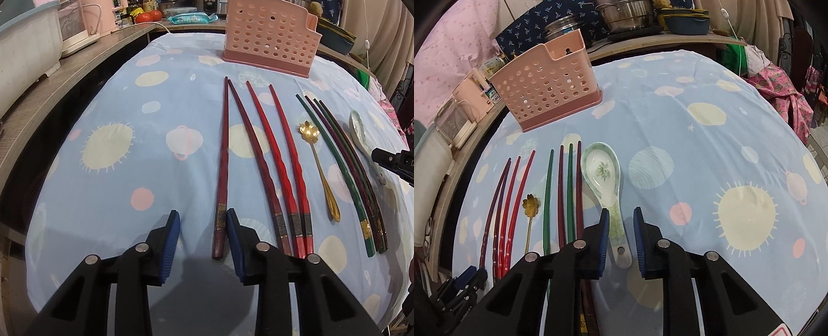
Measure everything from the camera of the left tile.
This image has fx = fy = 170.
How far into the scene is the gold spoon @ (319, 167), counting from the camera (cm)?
It's about 15.4 centimetres away.
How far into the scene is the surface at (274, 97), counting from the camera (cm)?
It's about 21.6 centimetres away.
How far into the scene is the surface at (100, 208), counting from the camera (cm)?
It's about 12.3 centimetres away.
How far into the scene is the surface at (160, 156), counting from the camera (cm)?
It's about 15.3 centimetres away.
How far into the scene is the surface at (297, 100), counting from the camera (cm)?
It's about 21.9 centimetres away.
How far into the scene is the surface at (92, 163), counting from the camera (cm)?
It's about 14.7 centimetres away.
